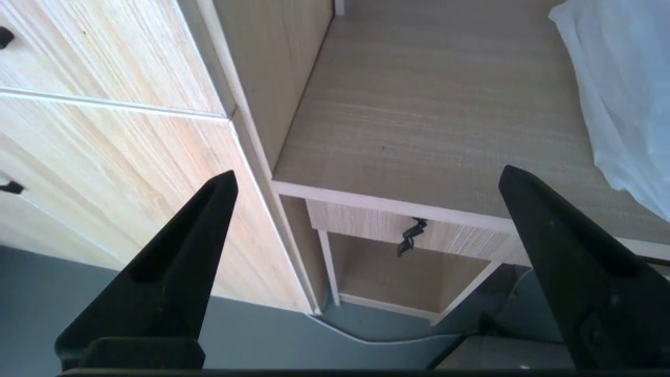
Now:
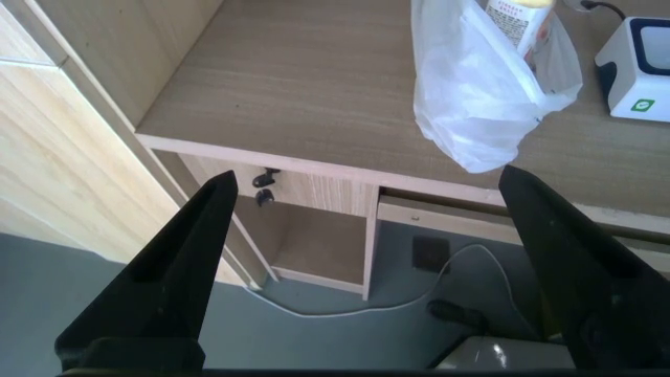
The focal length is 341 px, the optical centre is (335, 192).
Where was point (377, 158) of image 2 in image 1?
hidden
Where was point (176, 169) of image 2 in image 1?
[294, 213]
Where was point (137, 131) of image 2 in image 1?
[274, 178]
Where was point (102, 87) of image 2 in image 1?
[256, 135]
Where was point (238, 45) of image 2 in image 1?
[364, 75]
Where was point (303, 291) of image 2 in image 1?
[366, 316]
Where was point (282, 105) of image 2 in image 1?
[434, 147]
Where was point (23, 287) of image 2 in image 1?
[69, 311]
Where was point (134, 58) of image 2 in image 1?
[278, 97]
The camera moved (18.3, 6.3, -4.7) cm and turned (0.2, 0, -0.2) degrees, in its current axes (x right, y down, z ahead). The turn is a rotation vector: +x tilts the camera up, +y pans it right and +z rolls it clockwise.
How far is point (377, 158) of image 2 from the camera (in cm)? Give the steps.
Same point in image 1: hidden, so can't triangulate
Depth by eye ≈ 39.2 cm
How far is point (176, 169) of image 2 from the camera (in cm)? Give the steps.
Same point in image 1: (294, 213)
Lens distortion: small
Corrected for the turn = (294, 213) rotated by (-0.2, 0, 0.2) degrees = (294, 214)
Disparity in x = 294 − 176 = 118 px
Pixels from centre = 294 − 335 = -41 px
Depth = (focal length × move right − pixels from centre × move ahead) ÷ disparity = (341 × 18.3 − (-41) × (-4.7)) ÷ 118 = (6240.3 − 192.7) ÷ 118 = 6047.6 ÷ 118 = 51.3 cm
